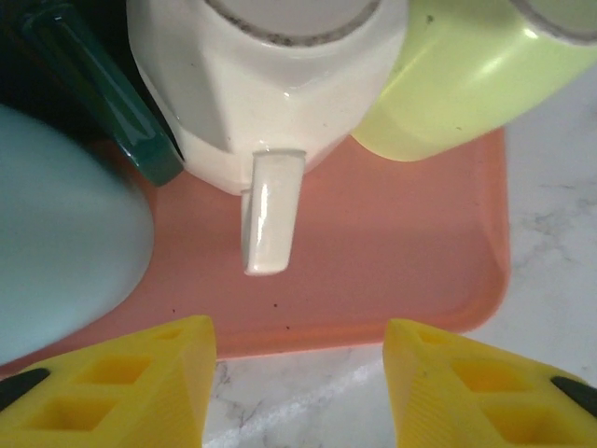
For the cream mug located at (270, 83), the stationary target, which direction must the lime mug located at (467, 83) be moved horizontally in the image?
left

to bring the blue mug located at (57, 244) to the tray located at (392, 271), closer to camera or farther from camera?
farther

To get to the blue mug located at (57, 244) in this view, which way must the lime mug located at (467, 83) slide, left or right?
left

Which sideways direction should the gripper take to line up with the teal mug located at (102, 94)?
left

